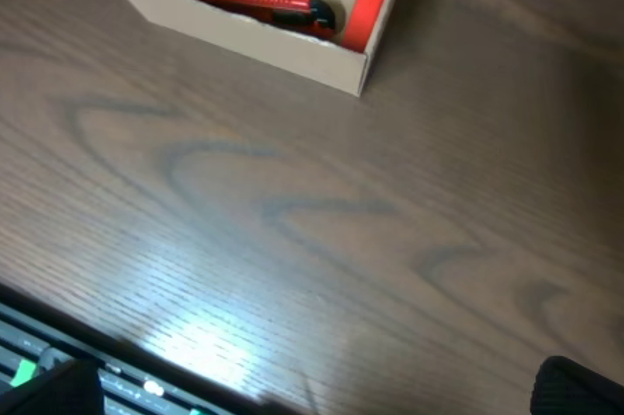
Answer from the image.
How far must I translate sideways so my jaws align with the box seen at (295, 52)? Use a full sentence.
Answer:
Compared with the fingertips, the box seen at (295, 52) sits off to the side by 0.015 m left.
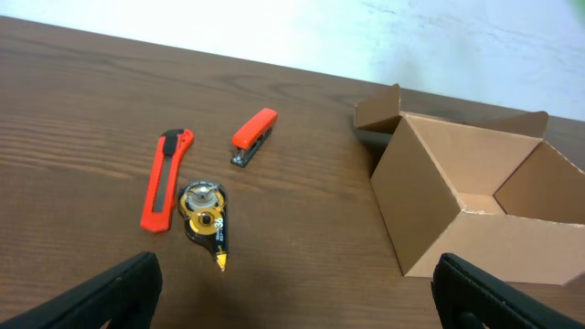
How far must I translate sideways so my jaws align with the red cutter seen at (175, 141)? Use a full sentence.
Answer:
Compared with the fingertips, the red cutter seen at (175, 141) sits off to the side by 0.137 m left.
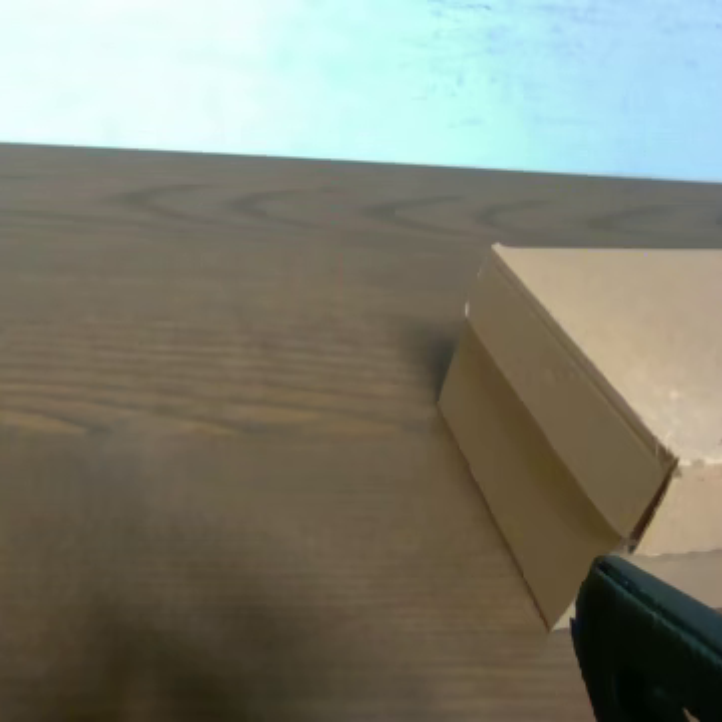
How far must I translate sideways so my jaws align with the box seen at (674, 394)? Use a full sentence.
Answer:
Compared with the fingertips, the box seen at (674, 394) sits off to the side by 0.137 m right.
